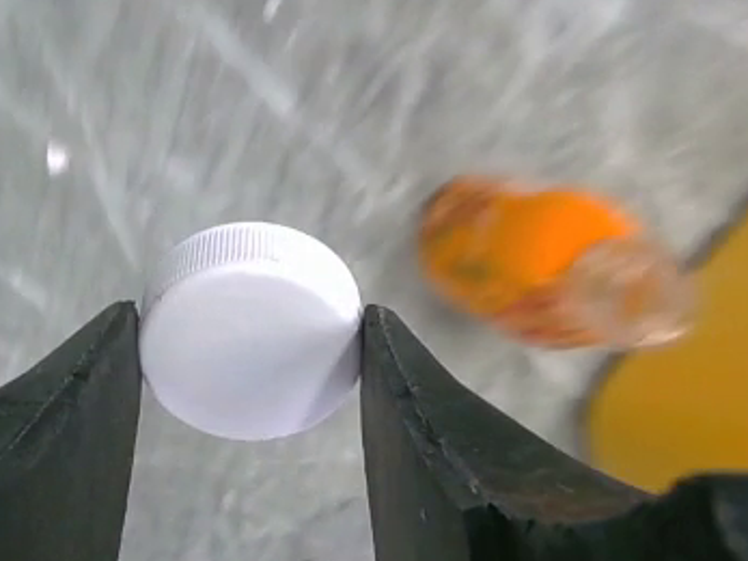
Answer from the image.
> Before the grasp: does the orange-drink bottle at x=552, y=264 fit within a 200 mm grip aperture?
Yes
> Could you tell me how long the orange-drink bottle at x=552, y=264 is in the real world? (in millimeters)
114
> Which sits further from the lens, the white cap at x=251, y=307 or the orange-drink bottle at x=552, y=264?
orange-drink bottle
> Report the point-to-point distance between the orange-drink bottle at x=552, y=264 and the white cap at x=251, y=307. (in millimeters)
201
